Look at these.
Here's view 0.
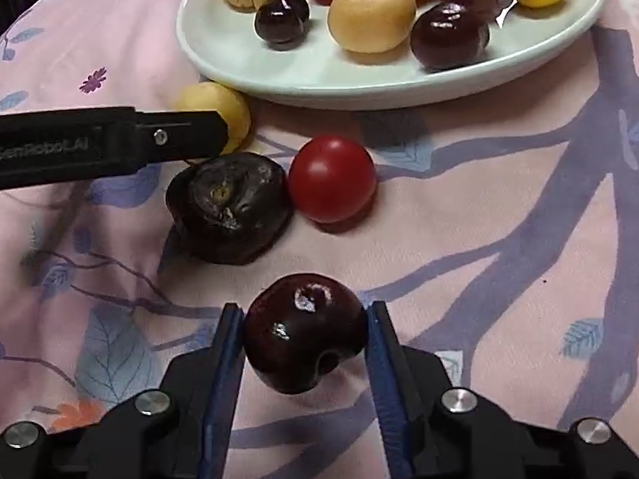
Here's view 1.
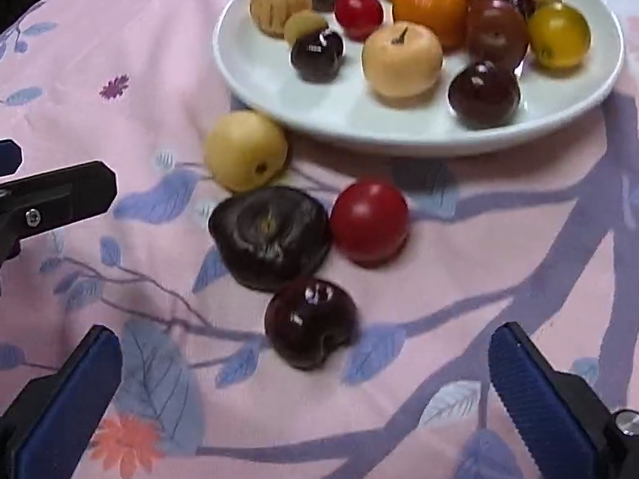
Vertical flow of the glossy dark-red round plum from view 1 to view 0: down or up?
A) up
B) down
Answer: B
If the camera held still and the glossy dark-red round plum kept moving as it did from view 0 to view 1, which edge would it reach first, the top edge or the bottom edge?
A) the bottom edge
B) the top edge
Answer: B
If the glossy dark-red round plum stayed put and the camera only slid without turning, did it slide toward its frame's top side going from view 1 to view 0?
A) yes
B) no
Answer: A
